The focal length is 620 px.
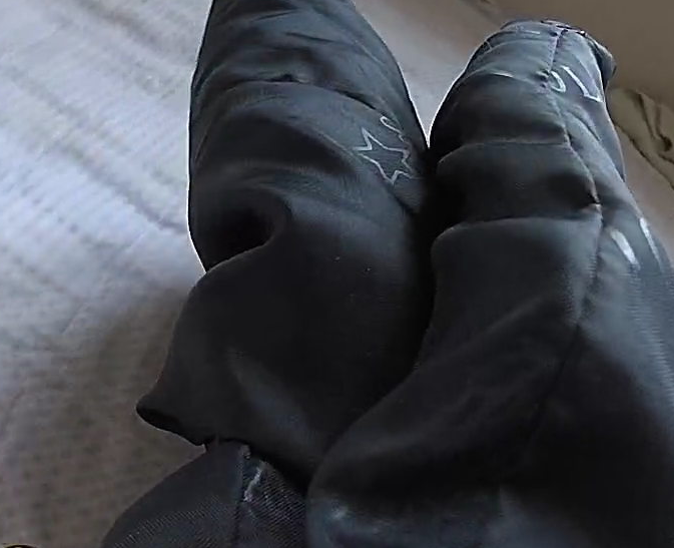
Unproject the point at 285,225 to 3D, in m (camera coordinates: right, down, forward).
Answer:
(-0.009, -0.008, 0.102)

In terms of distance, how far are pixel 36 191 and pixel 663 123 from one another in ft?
2.871

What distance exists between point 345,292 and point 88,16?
1.207 feet

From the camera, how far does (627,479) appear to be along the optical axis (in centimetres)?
6.2

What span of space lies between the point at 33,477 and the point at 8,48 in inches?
10.10

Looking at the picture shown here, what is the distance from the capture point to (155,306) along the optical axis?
0.870 feet

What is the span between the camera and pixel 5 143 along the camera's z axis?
0.898ft

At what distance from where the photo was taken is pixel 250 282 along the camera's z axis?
102mm

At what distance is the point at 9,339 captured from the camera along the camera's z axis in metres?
0.216

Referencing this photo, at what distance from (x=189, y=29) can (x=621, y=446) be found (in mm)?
428

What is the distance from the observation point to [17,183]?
263 millimetres

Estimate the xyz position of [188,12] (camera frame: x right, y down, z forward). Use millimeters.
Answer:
(-115, -196, 431)

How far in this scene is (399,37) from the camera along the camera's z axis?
23.14 inches

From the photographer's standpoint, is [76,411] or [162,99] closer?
[76,411]

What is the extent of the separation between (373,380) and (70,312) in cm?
18.4

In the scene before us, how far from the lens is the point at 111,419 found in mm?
220

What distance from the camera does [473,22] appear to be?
2.503 ft

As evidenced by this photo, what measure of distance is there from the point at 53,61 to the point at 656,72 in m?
0.888

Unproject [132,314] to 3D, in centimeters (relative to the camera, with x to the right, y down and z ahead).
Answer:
(-8.8, 1.8, 25.6)
